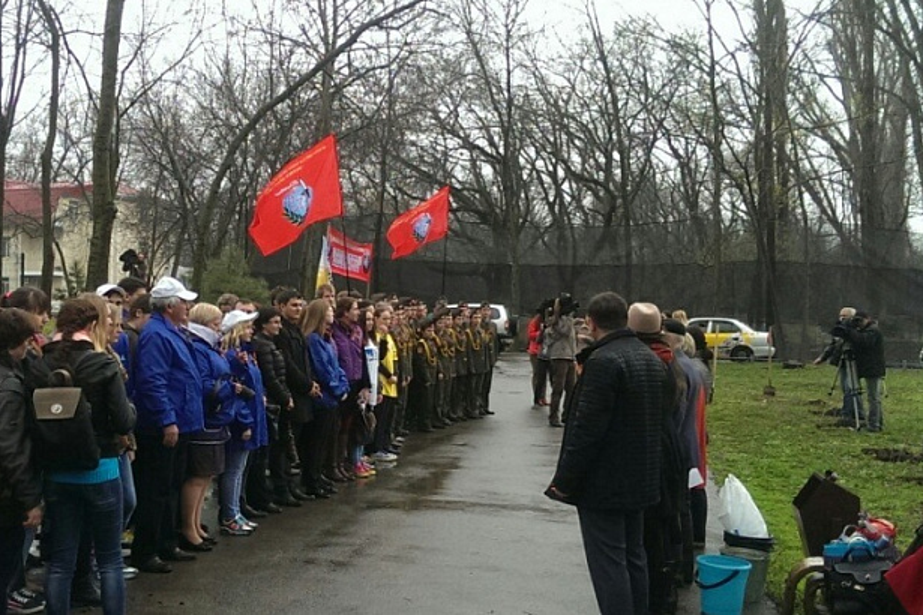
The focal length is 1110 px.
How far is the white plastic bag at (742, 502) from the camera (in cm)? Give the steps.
Edge pixels: (729, 474), (748, 537)
True size: about 38.7 cm
Size in pixels = sqrt((748 - 729)^2 + (537 - 474)^2) = 66 px
Depth = focal length * true size / size in pixels = 1110 * 38.7 / 66 = 650.9 cm
